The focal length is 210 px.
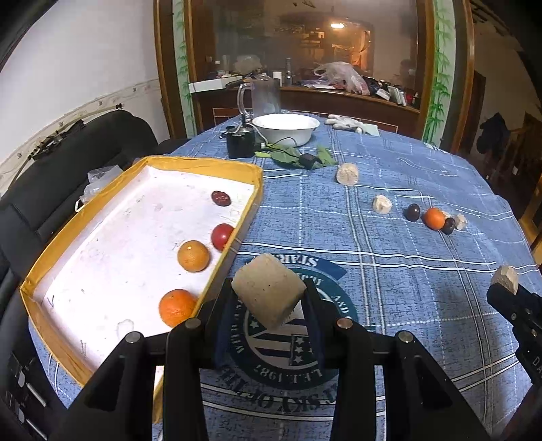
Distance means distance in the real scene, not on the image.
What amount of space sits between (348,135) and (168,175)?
44.1 centimetres

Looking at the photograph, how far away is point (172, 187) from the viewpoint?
31.3 centimetres

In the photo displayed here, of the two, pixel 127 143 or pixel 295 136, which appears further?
pixel 127 143

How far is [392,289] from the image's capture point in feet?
0.604

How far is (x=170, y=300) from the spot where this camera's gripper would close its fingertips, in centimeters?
8.2

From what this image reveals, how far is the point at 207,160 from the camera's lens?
0.303m

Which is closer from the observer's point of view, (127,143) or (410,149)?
(410,149)

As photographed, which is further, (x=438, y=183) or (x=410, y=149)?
(x=410, y=149)

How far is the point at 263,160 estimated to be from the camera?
0.373 m

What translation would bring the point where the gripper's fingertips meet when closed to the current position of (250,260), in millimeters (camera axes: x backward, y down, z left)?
(-86, -3, 19)

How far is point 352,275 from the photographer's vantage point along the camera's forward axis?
20.0 cm

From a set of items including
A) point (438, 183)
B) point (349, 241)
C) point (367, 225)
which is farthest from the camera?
point (438, 183)

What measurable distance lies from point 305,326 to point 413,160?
19.32 inches

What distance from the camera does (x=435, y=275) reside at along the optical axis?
7.48 inches

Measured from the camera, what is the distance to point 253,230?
25.1cm

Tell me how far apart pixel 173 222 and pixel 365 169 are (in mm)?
344

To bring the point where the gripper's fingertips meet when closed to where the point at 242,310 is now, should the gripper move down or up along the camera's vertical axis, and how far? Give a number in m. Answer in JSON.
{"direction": "down", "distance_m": 0.037}

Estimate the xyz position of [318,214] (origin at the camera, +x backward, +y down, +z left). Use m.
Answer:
(-0.268, -0.019, -0.065)

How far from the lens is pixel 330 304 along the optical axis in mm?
93

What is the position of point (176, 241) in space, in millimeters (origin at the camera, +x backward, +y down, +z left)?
(-232, 14, 109)

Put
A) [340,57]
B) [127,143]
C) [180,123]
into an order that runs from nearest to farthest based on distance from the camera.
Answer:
[340,57]
[127,143]
[180,123]

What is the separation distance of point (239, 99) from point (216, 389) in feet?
2.017

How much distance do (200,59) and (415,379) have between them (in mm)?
1382

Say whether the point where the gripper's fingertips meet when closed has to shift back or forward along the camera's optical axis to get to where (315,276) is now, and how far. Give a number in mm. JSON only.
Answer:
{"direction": "forward", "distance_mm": 72}

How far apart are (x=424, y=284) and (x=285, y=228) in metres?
0.181

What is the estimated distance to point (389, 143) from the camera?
0.472 metres

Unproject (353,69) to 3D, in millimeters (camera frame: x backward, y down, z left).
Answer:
(-713, -757, -397)
